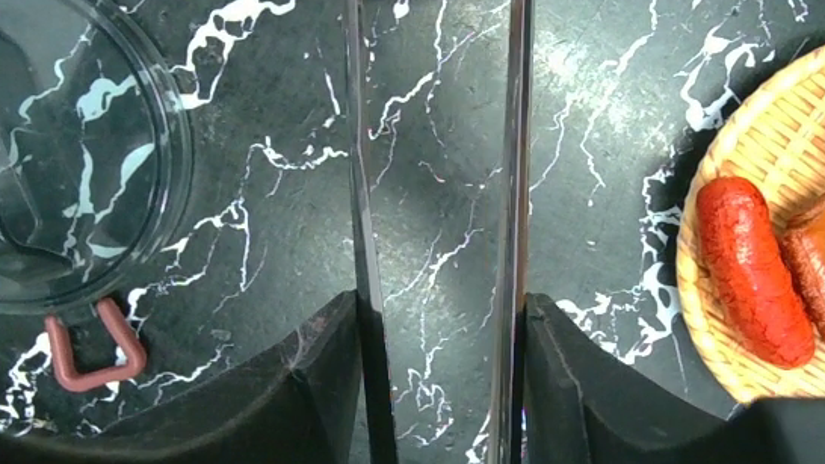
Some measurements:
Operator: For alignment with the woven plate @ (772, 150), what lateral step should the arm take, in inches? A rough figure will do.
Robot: right by 5 inches
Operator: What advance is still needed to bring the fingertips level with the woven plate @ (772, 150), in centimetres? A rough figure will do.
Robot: 11 centimetres
